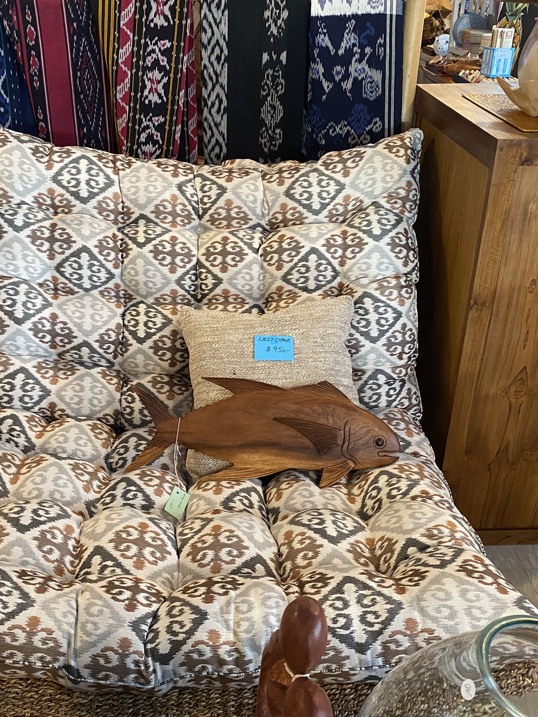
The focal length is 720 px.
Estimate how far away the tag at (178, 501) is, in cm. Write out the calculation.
Edge pixels: (185, 489), (172, 516)
True size ~ 6.9 cm
Apparent size = sqrt((185 - 172)**2 + (516 - 489)**2) = 30 px
Distance = focal length * true size / apparent size = 720 * 6.9 / 30 = 165.6 cm
